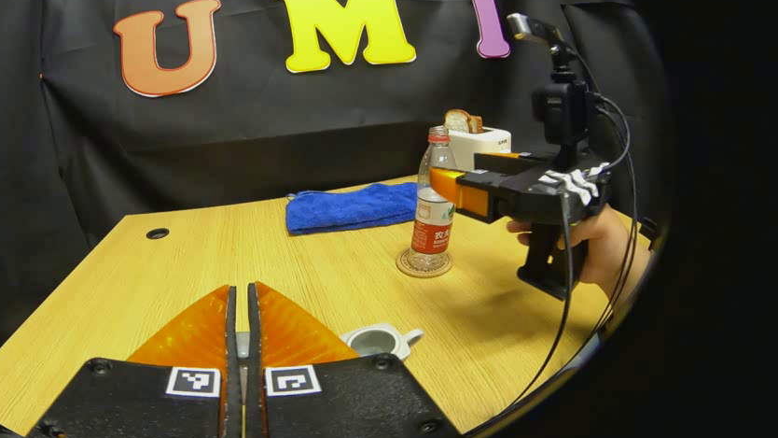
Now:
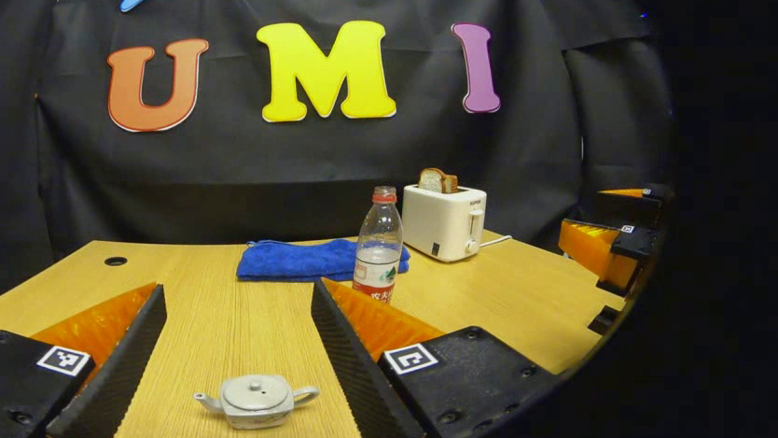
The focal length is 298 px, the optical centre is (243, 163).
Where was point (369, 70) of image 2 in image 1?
[387, 18]
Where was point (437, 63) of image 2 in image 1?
[448, 12]
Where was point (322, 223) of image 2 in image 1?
[356, 169]
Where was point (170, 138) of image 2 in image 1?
[193, 99]
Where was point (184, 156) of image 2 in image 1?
[211, 116]
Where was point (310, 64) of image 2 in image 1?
[328, 15]
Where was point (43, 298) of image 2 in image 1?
[95, 290]
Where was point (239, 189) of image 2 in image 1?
[272, 144]
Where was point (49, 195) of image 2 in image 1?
[72, 175]
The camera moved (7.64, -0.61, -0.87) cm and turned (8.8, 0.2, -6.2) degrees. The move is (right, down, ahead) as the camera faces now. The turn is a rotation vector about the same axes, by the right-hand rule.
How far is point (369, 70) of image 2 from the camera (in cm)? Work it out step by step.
Same point in image 1: (387, 18)
Lens distortion: too large to triangulate
Depth ≈ 67.7 cm
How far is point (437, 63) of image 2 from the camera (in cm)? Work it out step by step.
Same point in image 1: (448, 12)
Lens distortion: too large to triangulate
Depth ≈ 64.0 cm
